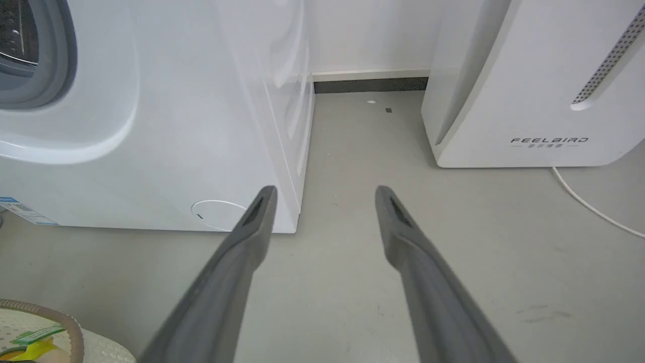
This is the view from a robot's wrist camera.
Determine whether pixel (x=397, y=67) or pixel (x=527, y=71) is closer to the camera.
Pixel (x=527, y=71)
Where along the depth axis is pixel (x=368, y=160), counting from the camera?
Around 24.4 in
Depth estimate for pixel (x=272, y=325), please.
Around 15.6 in
